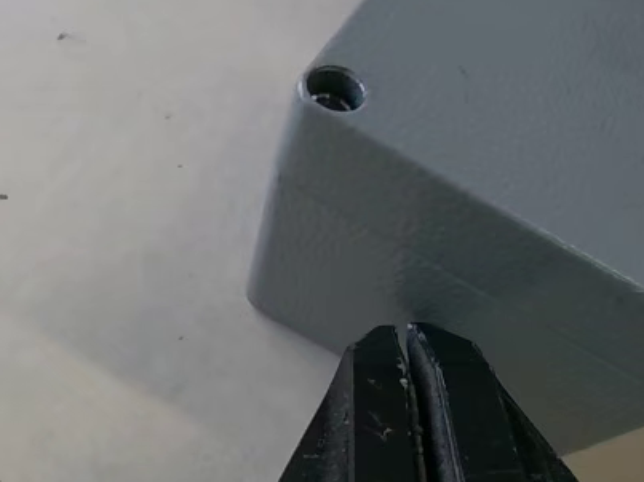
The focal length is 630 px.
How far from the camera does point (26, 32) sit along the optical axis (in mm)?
148

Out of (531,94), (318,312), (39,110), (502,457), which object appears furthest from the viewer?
(39,110)

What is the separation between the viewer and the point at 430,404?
0.078 meters

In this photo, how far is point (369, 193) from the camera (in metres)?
0.081

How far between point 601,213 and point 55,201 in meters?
0.101

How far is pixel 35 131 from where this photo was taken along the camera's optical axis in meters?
0.135

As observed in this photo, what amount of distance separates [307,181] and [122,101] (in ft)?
0.254

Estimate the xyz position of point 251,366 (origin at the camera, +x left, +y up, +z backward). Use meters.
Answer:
(0.013, -0.024, -0.119)

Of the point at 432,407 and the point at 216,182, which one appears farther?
the point at 216,182

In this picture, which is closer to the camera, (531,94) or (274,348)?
(531,94)

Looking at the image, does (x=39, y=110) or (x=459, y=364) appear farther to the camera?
(x=39, y=110)

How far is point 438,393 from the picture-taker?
0.079m

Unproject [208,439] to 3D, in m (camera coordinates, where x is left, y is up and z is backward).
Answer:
(0.020, -0.035, -0.110)

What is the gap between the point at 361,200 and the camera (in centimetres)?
8.3

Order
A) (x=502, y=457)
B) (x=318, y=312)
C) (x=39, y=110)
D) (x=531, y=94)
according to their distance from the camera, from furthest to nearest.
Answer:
(x=39, y=110)
(x=318, y=312)
(x=531, y=94)
(x=502, y=457)

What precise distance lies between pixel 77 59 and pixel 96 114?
0.054 ft

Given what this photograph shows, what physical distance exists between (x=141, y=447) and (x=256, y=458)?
0.066 ft

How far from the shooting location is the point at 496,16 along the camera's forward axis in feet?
0.313

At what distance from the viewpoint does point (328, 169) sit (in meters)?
0.081

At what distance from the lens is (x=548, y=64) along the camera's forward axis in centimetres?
9.2

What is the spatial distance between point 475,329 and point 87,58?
0.110 meters

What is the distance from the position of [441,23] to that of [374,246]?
0.033 m

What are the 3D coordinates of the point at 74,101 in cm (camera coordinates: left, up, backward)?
(5.4, 3.0, -14.1)
